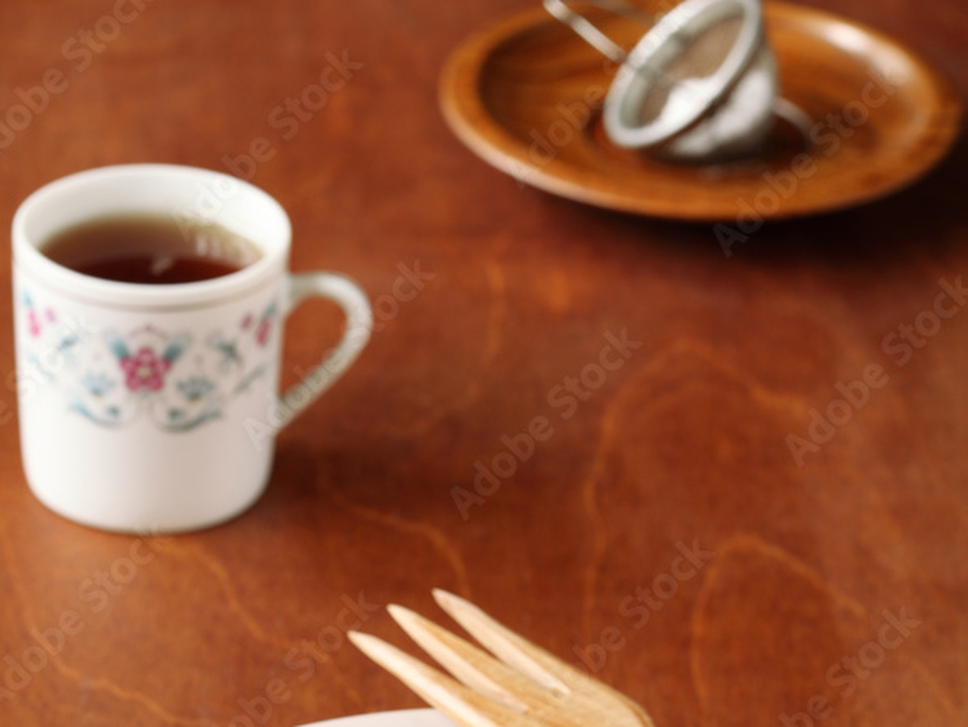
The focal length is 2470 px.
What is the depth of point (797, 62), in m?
0.770
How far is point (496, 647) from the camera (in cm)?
51.8
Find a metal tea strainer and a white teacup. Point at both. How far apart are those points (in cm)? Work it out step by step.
Metal tea strainer: pixel (690, 72), depth ≈ 72.9 cm
White teacup: pixel (160, 354), depth ≈ 53.7 cm
Difference in the image plane ≈ 17.4 cm
Depth difference = 72.9 - 53.7 = 19.2 cm
Distance = sqrt(difference in the image plane^2 + depth difference^2) = sqrt(17.4^2 + 19.2^2) = 25.9 cm
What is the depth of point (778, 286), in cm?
67.8
